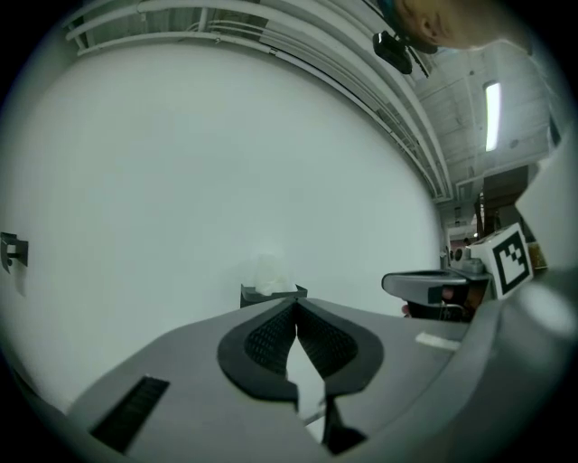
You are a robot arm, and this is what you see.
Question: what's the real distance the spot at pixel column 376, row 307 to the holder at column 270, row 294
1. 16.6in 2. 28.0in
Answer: 2

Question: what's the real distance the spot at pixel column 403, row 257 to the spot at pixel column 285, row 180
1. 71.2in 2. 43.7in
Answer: 2

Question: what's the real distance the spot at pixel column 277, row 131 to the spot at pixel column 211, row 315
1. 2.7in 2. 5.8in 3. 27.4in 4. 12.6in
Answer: 3

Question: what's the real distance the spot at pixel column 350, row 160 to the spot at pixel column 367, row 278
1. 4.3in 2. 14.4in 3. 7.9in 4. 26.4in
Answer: 4

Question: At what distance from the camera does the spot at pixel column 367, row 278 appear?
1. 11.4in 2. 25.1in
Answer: 2

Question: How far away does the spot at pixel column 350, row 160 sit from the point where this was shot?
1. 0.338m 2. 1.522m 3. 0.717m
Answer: 3

